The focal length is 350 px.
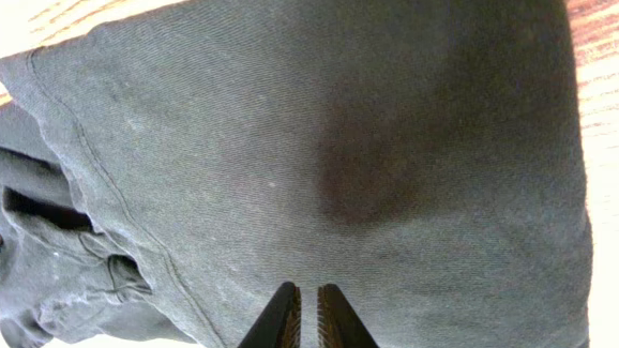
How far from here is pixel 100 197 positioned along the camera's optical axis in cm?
16.6

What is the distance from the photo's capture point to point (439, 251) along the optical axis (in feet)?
0.42

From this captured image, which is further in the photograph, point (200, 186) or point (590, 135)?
point (200, 186)

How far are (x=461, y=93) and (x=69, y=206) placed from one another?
0.20 meters

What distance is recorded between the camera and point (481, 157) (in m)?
0.11

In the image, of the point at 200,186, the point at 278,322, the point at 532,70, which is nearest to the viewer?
the point at 278,322

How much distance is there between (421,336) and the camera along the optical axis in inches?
6.05

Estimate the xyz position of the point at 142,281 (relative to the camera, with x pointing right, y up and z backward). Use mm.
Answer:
(-95, -61, -197)

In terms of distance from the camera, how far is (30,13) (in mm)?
137

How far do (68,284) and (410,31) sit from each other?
0.776ft

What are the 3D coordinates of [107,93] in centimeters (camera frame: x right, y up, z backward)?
(-8.3, 3.3, -14.1)

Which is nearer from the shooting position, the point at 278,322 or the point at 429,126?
the point at 278,322

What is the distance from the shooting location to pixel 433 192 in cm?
11.8

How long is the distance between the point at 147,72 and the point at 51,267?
5.93 inches

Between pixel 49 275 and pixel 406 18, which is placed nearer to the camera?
pixel 406 18

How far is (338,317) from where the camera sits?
71 mm

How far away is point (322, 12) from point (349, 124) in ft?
0.12

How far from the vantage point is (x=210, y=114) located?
130 millimetres

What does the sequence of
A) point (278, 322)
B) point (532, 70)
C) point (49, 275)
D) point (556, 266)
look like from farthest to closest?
point (49, 275) → point (556, 266) → point (532, 70) → point (278, 322)

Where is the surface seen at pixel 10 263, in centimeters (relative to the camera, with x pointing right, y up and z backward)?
(-18.6, -5.6, -21.3)

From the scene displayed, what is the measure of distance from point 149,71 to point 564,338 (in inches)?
7.43

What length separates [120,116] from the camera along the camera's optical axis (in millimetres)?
144

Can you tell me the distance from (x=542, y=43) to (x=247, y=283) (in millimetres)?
149
